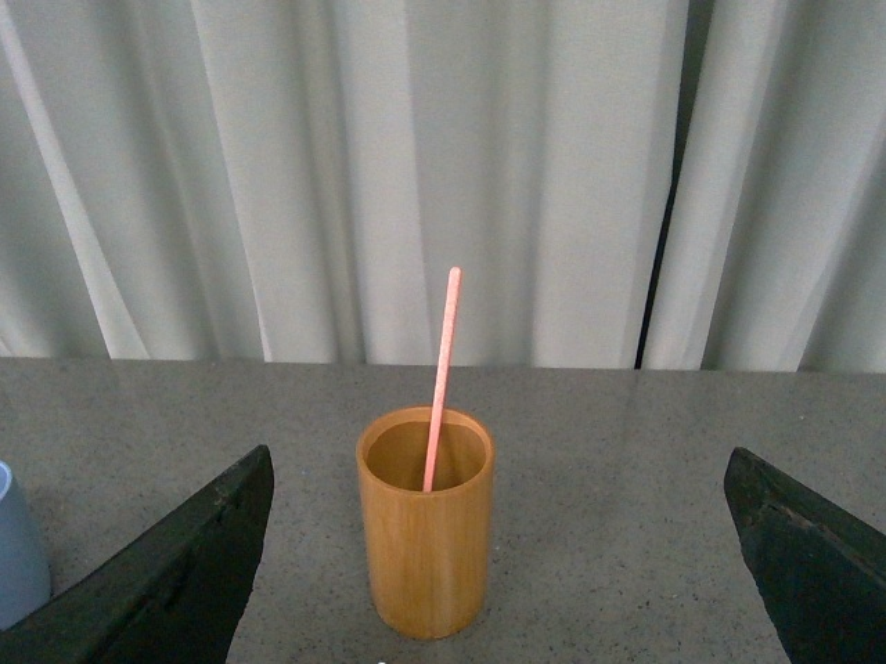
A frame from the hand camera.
### How far sideways, vertically and forward or back is the blue cup from the tool tip?
Left: 11.4 inches / down: 10.2 inches / forward: 6.2 inches

